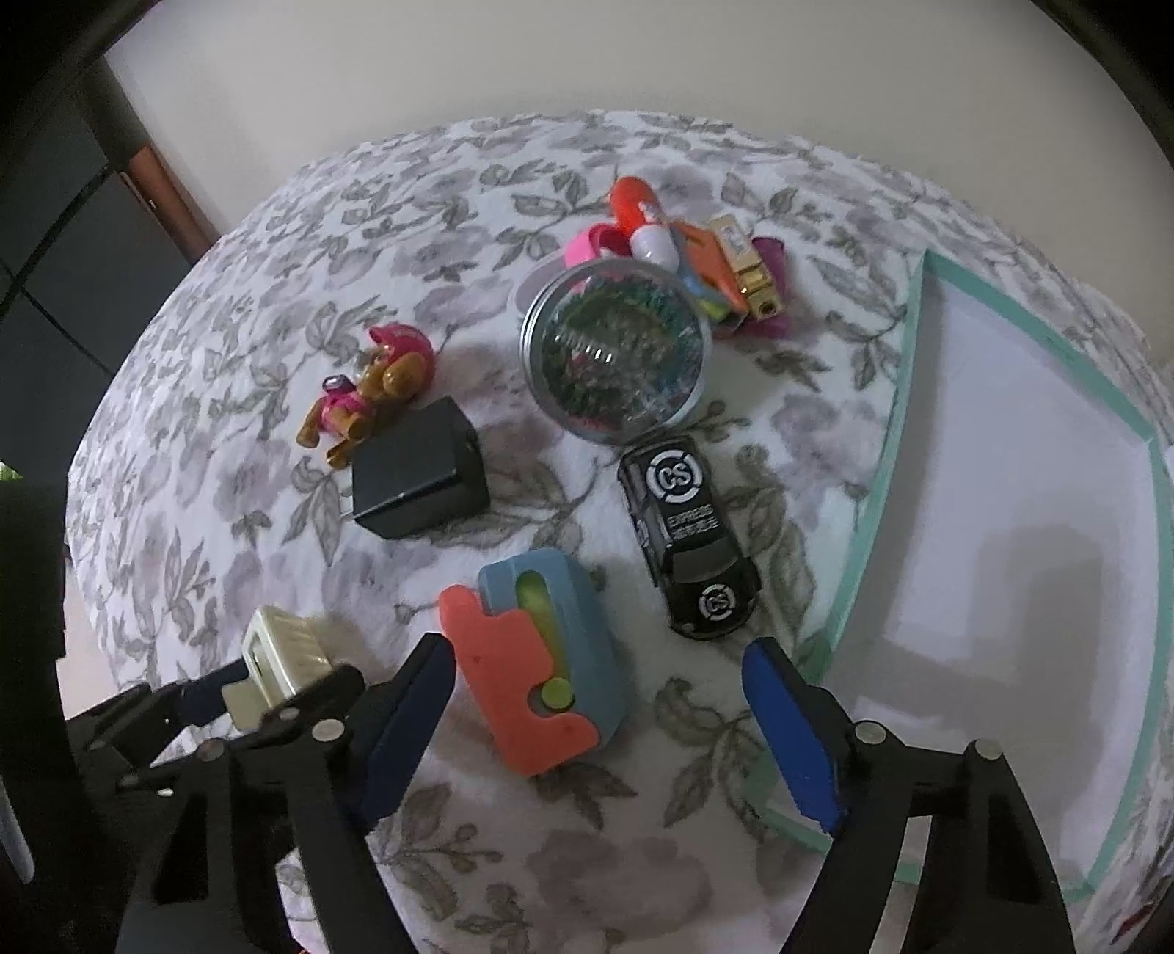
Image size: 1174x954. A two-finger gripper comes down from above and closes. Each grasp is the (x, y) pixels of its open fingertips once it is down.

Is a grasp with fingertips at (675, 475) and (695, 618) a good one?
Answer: No

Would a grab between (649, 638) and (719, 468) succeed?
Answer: No

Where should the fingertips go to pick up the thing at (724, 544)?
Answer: [[613, 569], [753, 517]]

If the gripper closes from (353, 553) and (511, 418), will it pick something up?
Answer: Yes

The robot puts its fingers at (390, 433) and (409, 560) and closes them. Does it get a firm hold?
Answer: No

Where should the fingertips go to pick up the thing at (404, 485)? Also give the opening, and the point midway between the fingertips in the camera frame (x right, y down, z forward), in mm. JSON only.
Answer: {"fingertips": [[341, 524], [517, 429]], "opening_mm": 87, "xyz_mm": [-70, -16, 176]}

